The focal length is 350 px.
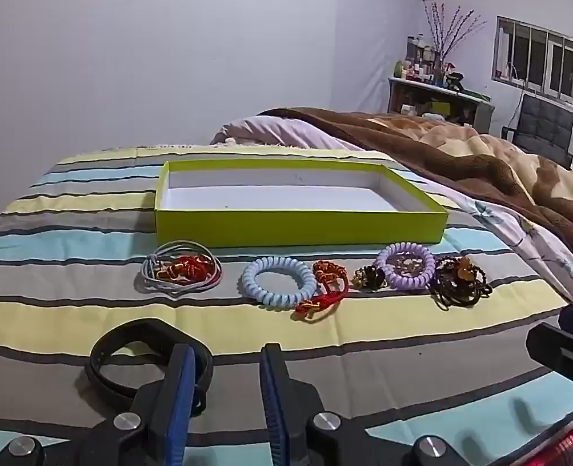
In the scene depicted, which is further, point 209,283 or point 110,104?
point 110,104

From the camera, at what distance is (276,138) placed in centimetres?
81.5

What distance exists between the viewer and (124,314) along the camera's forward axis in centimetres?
20.0

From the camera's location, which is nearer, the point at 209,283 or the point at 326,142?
the point at 209,283

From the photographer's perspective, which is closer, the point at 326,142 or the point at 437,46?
the point at 326,142

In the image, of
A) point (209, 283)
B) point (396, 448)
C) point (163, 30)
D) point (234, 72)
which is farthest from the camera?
point (234, 72)

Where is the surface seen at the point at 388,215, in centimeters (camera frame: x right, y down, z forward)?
(9.3, -1.7, 31.0)

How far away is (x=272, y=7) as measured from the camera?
4.952 feet

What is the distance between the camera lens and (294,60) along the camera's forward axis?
1.74 meters

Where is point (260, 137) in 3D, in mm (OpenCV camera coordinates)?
(-60, -234, 839)

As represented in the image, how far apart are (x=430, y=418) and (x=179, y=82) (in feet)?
4.96

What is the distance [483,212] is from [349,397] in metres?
0.55

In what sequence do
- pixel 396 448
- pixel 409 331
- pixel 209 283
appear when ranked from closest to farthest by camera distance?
pixel 396 448 < pixel 409 331 < pixel 209 283

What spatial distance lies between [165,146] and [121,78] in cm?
88.7

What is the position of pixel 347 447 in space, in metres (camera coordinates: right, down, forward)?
(0.015, 0.046, 0.066)

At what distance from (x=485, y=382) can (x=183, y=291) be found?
8.29 inches

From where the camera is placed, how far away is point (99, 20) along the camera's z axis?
101.9 centimetres

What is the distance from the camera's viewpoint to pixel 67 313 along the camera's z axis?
7.55 inches

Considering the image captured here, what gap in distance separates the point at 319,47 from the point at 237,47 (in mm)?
568

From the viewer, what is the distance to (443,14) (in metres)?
2.25

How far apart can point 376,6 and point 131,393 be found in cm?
261.5

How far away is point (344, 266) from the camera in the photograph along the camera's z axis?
11.16 inches

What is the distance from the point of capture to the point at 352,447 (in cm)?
6.6
